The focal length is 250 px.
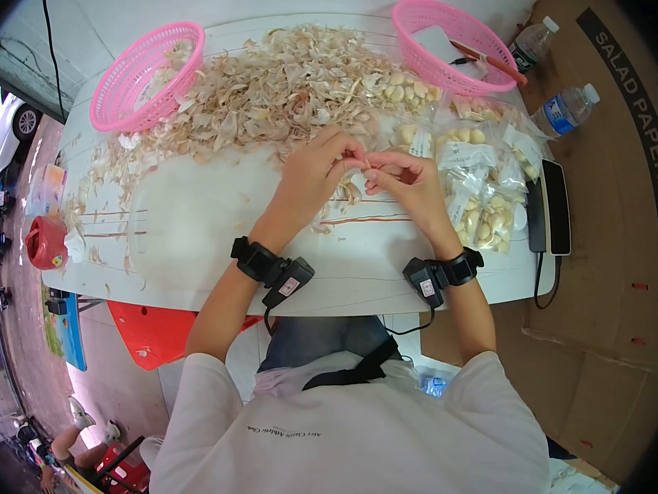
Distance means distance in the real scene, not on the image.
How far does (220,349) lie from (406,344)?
3.201 feet

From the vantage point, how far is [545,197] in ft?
0.98

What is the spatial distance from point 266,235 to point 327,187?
0.08 m

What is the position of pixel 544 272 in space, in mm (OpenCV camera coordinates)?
(406, 46, 343)

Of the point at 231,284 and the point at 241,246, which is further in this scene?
the point at 231,284

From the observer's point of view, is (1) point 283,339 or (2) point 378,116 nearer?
(2) point 378,116

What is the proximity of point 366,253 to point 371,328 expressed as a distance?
0.815ft

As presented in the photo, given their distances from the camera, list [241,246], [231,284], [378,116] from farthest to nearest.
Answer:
1. [378,116]
2. [231,284]
3. [241,246]

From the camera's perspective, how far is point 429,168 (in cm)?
25.6

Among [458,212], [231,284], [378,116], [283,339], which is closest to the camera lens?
[231,284]

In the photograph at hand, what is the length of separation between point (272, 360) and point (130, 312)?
0.45 m

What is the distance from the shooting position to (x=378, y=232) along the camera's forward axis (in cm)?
34.5

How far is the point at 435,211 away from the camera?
0.863ft

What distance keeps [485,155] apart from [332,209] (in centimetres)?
24.7

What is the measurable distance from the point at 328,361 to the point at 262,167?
0.35 m

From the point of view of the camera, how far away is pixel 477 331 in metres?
0.30

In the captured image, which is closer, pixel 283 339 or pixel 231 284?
pixel 231 284

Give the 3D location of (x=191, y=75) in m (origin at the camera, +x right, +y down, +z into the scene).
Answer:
(-0.217, -0.276, 0.290)

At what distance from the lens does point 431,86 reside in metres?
0.32

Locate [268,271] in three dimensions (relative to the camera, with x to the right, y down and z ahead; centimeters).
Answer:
(-7.0, 2.9, 28.3)

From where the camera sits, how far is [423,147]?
323 millimetres

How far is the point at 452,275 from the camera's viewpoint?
0.28 metres

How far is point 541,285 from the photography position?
13.58 inches
